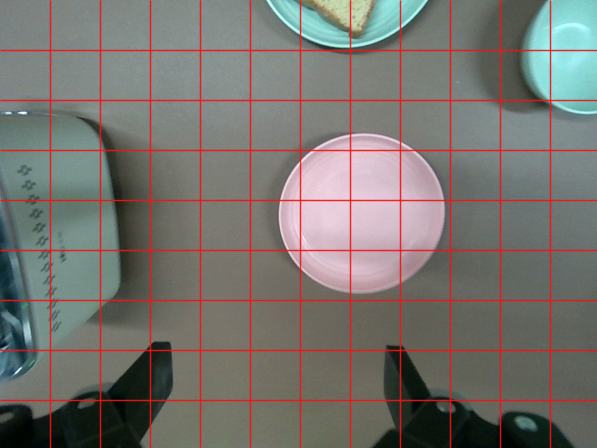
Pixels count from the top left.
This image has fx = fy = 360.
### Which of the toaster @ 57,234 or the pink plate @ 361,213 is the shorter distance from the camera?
The toaster.

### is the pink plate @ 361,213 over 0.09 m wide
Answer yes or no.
Yes.

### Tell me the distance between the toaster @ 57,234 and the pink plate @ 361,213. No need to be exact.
Around 0.34 m.

